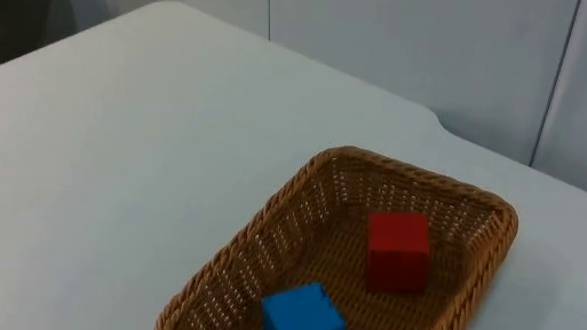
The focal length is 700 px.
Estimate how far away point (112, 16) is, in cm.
121.0
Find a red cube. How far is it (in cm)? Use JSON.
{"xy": [398, 258], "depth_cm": 57.3}
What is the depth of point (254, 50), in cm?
95.1
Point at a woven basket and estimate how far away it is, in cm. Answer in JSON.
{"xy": [307, 237], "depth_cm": 64.8}
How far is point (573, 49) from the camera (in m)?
0.684
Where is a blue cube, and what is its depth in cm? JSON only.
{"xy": [303, 329], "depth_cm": 51.1}
